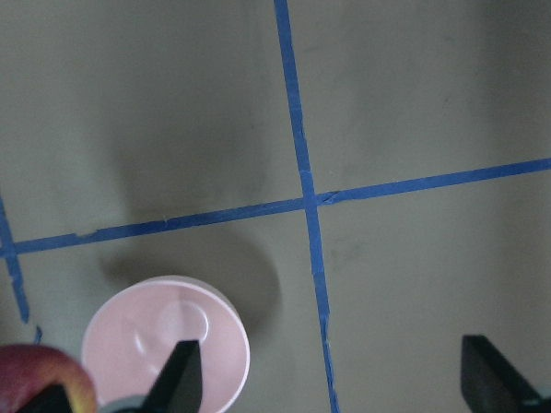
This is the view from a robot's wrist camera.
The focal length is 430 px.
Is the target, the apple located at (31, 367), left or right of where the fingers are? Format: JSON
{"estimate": "left"}
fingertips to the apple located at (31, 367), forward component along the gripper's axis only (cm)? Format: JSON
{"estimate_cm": 6.4}
